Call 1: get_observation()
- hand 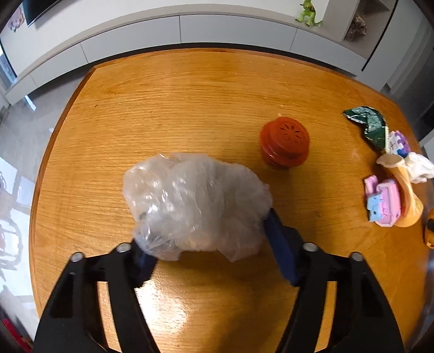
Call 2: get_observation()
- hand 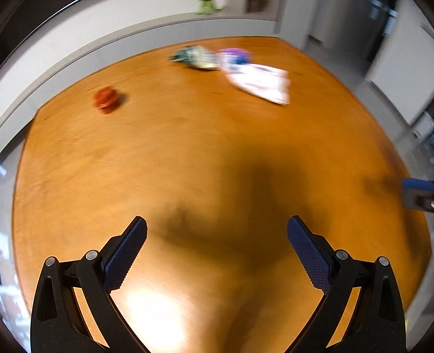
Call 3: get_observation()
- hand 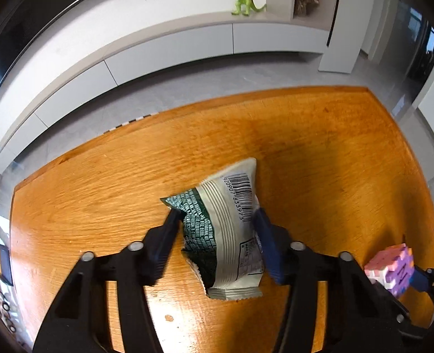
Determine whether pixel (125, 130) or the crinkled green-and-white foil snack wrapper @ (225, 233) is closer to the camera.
the crinkled green-and-white foil snack wrapper @ (225, 233)
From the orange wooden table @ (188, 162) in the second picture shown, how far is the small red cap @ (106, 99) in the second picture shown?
~7in
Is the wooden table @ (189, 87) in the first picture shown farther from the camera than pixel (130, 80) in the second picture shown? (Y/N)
N
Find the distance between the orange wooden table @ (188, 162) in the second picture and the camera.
~7in
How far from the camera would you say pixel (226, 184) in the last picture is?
~5in
